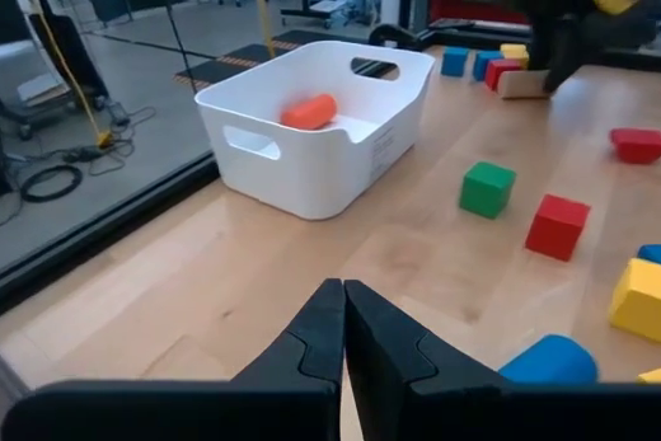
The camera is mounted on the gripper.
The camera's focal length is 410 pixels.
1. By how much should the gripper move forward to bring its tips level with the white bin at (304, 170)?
For the fingertips to be even with the white bin at (304, 170), the arm must advance 20.0 cm.
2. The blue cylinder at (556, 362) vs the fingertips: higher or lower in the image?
The blue cylinder at (556, 362) is lower in the image.
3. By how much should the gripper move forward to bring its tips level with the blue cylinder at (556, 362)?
For the fingertips to be even with the blue cylinder at (556, 362), the arm must advance 6.1 cm.
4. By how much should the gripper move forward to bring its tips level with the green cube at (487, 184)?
For the fingertips to be even with the green cube at (487, 184), the arm must advance 20.7 cm.
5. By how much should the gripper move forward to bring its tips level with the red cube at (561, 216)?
For the fingertips to be even with the red cube at (561, 216), the arm must advance 16.3 cm.
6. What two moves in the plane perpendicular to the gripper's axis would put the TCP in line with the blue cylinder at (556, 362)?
The in-plane displacement from the gripper axis to the blue cylinder at (556, 362) amounts to 10.7 cm to the right and 6.6 cm down.
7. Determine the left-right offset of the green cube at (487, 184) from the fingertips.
Laterally, the green cube at (487, 184) lies away from the gripper tips by 12.8 cm to the right.
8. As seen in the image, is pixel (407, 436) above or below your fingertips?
Pixel (407, 436) appears below the fingertips in the image.
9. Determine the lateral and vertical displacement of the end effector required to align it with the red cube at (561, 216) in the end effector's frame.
Aligning the claw with the red cube at (561, 216) in the gripper's own frame takes 16.0 cm to the right and 2.7 cm down.
